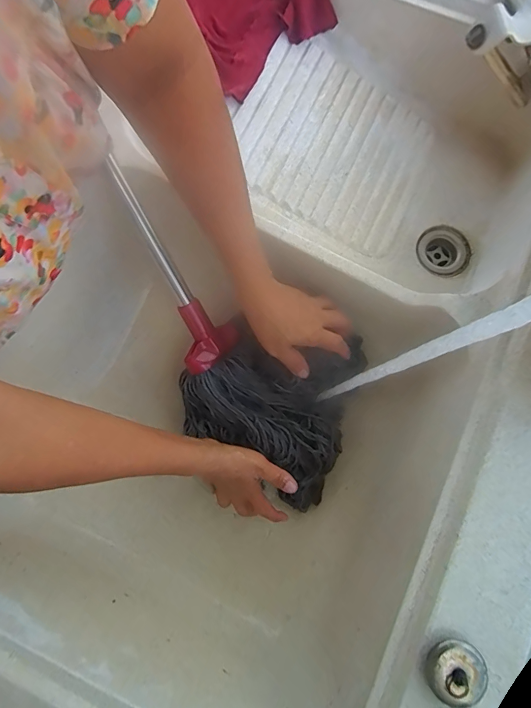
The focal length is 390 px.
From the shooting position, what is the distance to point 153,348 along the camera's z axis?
533mm

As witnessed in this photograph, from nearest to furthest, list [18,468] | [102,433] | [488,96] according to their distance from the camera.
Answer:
1. [18,468]
2. [102,433]
3. [488,96]

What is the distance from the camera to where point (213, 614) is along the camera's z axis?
0.460 metres

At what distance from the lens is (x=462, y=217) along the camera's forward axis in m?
0.516

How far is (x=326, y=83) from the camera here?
49.2 centimetres

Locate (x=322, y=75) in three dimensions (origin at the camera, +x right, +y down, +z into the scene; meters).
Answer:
(0.072, -0.350, 0.492)

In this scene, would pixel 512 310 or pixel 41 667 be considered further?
pixel 41 667

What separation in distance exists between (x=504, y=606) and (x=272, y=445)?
0.890ft

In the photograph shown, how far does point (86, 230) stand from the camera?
18.53 inches

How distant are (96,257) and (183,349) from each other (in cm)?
16.1

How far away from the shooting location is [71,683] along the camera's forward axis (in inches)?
12.35

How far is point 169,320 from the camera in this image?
53.4cm

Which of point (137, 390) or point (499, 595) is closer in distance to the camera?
point (499, 595)

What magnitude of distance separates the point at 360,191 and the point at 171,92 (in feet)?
0.915

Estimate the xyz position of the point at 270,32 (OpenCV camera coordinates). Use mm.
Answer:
(6, -390, 475)

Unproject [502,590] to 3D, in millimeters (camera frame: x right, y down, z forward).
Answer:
(194, 195, 318)

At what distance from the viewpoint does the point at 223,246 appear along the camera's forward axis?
377mm

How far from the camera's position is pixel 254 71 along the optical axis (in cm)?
46.9

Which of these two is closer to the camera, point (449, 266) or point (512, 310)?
point (512, 310)

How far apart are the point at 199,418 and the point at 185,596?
8.44 inches

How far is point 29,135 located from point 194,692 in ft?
1.509

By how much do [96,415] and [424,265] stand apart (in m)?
0.429

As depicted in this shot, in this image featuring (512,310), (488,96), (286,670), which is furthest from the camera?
(488,96)
